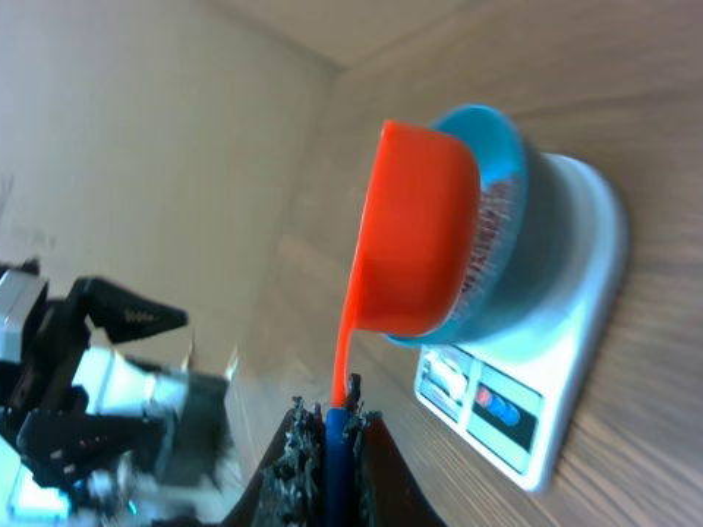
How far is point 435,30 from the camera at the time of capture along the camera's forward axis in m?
0.66

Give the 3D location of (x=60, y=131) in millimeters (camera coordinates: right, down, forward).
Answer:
(-545, -248, 880)

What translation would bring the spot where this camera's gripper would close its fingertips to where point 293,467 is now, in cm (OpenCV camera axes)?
(-0.8, -0.5, -2.7)

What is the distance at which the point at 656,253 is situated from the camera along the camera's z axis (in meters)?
0.28

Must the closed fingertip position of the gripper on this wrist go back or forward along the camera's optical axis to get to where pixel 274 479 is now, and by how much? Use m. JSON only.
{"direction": "back", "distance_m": 0.031}

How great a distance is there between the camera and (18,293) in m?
0.28

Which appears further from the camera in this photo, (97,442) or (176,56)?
(176,56)

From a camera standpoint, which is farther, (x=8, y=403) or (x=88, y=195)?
(x=88, y=195)

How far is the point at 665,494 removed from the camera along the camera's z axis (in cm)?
24.0

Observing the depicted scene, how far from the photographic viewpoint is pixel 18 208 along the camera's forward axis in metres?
0.89

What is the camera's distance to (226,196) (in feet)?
3.37

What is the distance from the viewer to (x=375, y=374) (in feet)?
1.74

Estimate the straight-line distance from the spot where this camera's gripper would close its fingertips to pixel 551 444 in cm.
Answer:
24.5

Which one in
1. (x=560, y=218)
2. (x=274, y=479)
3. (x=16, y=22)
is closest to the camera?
(x=274, y=479)

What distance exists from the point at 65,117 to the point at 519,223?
92.1 centimetres

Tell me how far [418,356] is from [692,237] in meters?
0.26

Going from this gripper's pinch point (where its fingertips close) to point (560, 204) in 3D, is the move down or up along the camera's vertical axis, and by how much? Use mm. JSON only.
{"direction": "up", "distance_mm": 68}

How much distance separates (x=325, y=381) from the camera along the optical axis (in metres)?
0.64

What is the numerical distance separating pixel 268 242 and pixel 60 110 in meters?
0.48

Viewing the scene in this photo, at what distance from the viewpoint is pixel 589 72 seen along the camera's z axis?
375mm

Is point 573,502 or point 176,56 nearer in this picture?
point 573,502

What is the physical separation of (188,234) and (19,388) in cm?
74.4

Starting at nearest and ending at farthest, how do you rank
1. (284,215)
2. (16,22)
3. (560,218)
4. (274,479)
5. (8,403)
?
(274,479) → (560,218) → (8,403) → (16,22) → (284,215)

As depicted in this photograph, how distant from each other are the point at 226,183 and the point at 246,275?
21.6cm

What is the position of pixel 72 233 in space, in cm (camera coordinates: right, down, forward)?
(-55.5, -6.0, 93.7)

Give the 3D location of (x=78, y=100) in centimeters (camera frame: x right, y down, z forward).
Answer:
(-51.1, -30.5, 87.8)

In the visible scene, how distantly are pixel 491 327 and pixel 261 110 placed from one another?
33.66 inches
